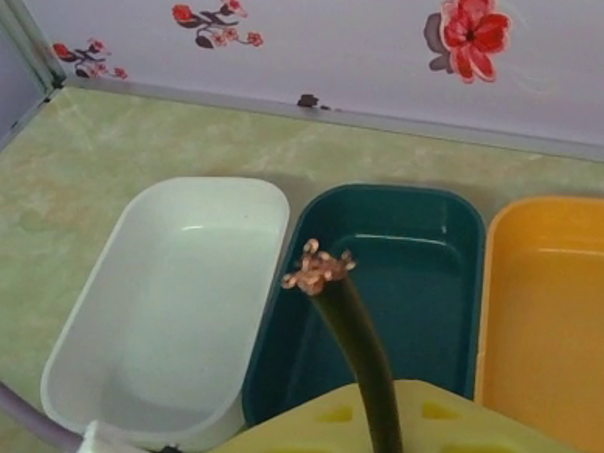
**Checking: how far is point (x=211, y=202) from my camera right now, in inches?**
About 24.3 in.

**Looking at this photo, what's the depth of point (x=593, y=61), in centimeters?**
About 55.1 cm.

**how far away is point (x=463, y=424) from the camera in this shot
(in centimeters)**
About 7.6 cm.

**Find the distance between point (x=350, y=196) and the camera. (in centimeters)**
About 55.7 cm.

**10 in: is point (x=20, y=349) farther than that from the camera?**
Yes.

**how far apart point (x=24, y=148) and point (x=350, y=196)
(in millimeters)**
About 457 mm.

